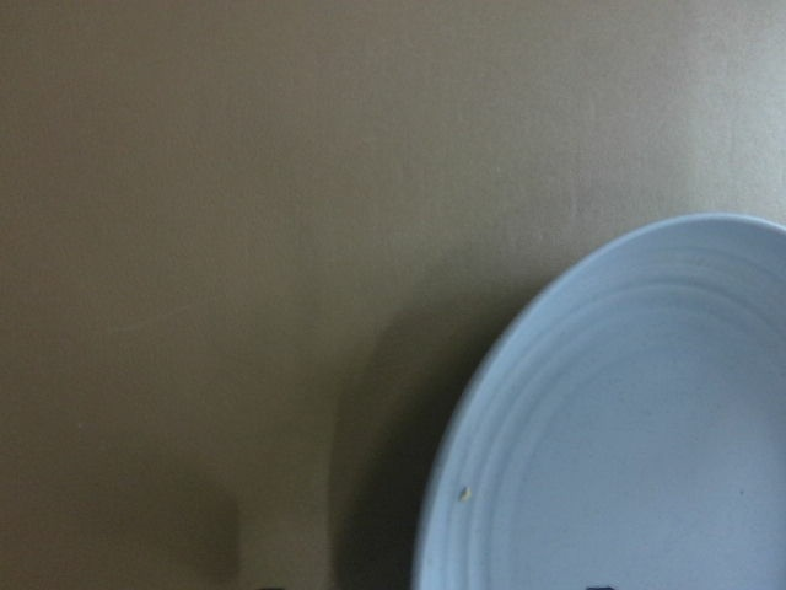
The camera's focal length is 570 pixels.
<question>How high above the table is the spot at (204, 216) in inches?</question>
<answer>Approx. 0.0 in</answer>
